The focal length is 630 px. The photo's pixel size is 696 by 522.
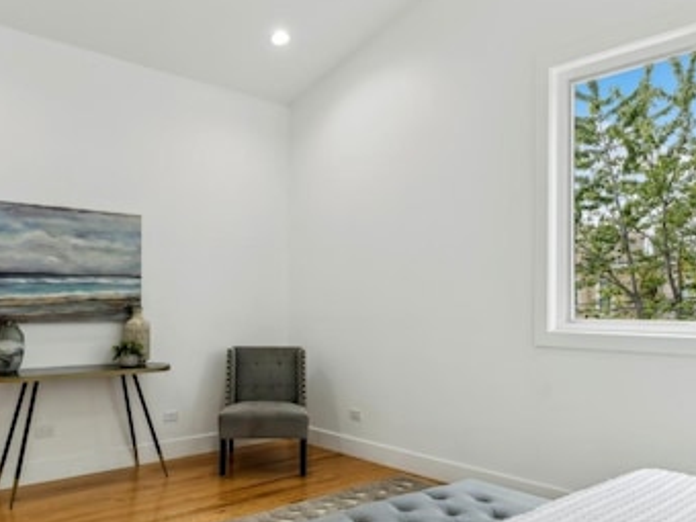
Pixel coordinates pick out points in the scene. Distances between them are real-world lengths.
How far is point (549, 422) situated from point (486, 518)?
4.91 ft

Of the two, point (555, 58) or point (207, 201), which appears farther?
point (207, 201)

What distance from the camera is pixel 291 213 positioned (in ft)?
18.1

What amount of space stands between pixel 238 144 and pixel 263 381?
1947 mm

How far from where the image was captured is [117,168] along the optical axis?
14.8 feet

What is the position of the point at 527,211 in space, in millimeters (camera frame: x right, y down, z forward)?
(1038, -271, 3830)

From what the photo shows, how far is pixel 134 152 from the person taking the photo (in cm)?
460

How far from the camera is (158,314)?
461 centimetres

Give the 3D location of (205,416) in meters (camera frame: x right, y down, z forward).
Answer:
(-1.13, 1.24, 4.85)

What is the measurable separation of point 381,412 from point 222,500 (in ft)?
4.59

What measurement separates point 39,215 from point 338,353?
236cm

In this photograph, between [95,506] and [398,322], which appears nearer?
[95,506]

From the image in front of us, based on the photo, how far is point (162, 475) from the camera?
4151 mm

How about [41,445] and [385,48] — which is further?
[385,48]

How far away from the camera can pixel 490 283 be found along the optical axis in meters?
3.97

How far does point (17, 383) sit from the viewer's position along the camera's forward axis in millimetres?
3704

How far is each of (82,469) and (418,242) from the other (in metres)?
2.79

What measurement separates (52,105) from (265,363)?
233 centimetres

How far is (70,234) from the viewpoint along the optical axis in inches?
165

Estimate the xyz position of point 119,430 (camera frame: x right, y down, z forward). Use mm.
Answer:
(-1646, 1226, 4349)

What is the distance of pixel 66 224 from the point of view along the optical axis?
417 cm
